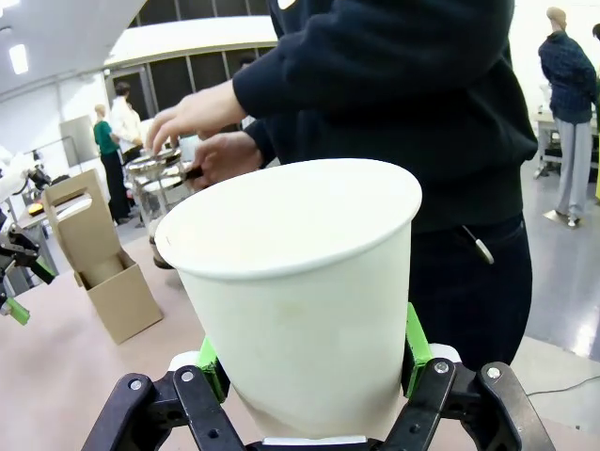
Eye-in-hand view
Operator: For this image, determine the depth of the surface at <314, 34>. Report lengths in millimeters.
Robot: 267 mm
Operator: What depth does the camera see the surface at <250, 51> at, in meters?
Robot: 6.675 m
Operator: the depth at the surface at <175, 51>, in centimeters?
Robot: 557.9 cm
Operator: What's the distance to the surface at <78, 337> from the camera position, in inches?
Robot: 16.9 in
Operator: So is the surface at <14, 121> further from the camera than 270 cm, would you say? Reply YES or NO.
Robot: YES
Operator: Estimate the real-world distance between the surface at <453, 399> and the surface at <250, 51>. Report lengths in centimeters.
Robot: 768.1 cm
